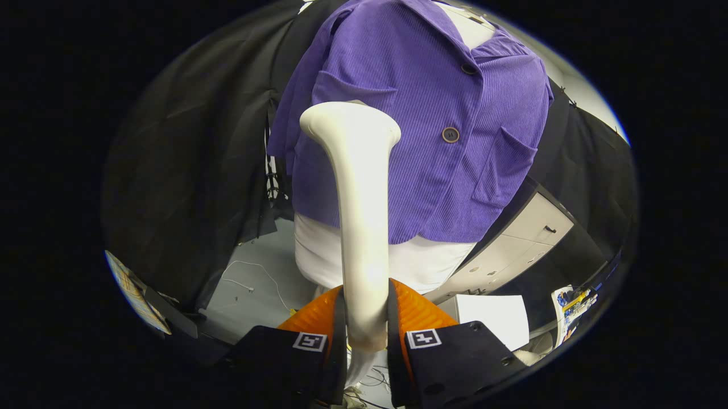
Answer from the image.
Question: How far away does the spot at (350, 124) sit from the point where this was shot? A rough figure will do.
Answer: Approx. 0.12 m.

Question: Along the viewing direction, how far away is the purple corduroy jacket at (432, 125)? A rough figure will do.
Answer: Approx. 0.20 m.

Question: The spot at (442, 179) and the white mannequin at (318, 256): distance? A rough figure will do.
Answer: Approx. 0.25 m.

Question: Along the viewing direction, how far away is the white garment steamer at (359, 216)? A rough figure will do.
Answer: Approx. 0.11 m.

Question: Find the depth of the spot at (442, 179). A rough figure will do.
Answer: Approx. 0.23 m.

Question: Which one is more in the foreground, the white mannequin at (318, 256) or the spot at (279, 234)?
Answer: The white mannequin at (318, 256).

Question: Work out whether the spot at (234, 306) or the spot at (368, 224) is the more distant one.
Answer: The spot at (234, 306).

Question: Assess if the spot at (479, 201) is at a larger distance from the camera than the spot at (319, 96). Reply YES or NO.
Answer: YES.

